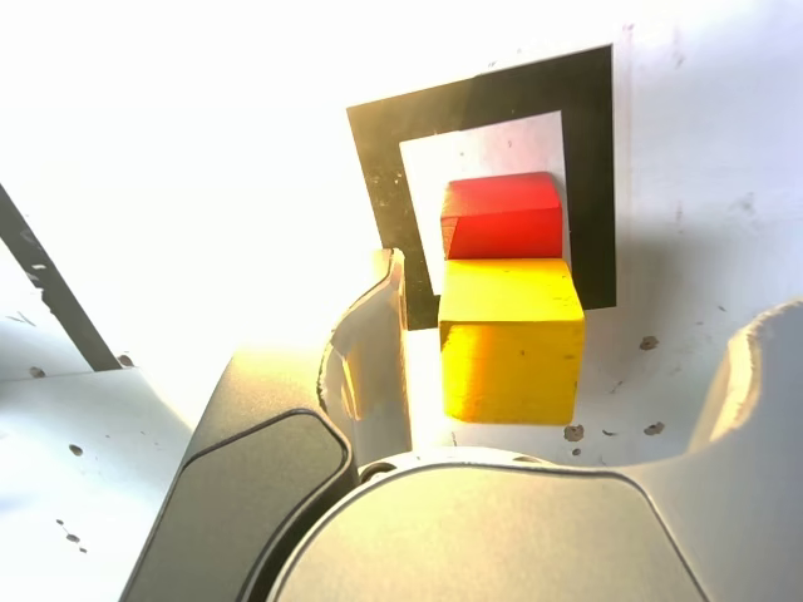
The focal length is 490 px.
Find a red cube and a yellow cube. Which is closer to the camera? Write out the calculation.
Red cube: at (499, 216), depth: about 16.2 cm
Yellow cube: at (511, 325), depth: about 13.7 cm
Comparison: 13.7 < 16.2
Answer: yellow cube
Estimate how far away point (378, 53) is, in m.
0.177
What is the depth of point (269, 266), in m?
0.231
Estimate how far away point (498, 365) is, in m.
0.143
